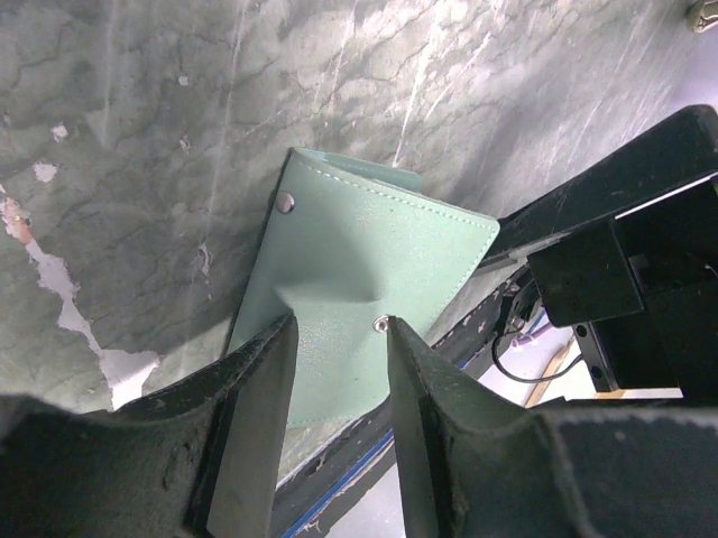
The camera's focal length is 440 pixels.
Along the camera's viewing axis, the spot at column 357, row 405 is 0.191 m out.
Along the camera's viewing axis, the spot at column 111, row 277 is 0.112 m out.
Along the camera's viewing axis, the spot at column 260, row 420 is 0.100 m out.
